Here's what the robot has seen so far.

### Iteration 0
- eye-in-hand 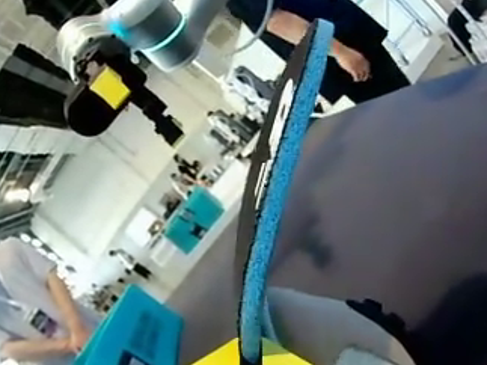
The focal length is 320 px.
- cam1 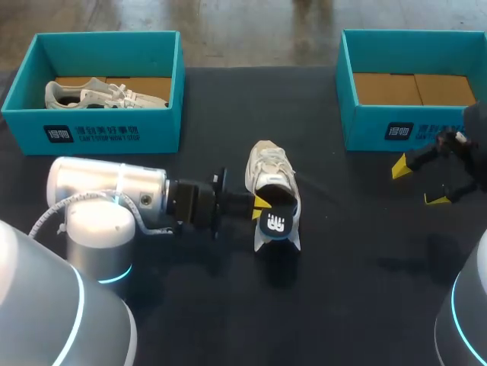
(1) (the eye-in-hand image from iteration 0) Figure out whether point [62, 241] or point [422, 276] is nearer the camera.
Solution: Point [422, 276] is nearer the lens.
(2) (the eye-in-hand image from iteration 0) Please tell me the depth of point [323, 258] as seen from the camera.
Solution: Depth: 350 mm.

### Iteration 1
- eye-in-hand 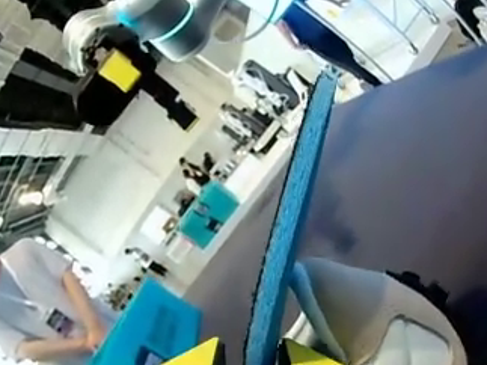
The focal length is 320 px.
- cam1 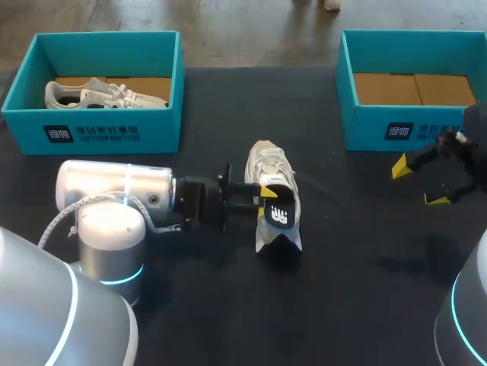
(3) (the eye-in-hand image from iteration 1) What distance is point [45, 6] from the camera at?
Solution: Depth: 4297 mm.
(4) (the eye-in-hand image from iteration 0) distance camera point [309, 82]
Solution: Close to 82 mm.
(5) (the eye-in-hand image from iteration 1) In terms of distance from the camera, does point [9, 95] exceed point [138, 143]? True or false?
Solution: False
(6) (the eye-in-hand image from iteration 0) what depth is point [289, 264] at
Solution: Roughly 414 mm.
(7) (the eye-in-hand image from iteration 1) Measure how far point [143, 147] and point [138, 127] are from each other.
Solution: My estimate is 476 mm.
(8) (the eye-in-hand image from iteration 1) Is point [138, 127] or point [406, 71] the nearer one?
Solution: Pretty sure it's point [406, 71].
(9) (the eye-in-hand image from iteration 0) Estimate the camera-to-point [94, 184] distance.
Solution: Approximately 6809 mm.
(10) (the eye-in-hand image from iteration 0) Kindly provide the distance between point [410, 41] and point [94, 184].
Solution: I'd say 6716 mm.
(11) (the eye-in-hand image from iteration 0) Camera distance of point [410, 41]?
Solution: 2742 mm, roughly.
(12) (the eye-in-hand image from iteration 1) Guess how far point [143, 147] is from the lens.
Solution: Approximately 6887 mm.
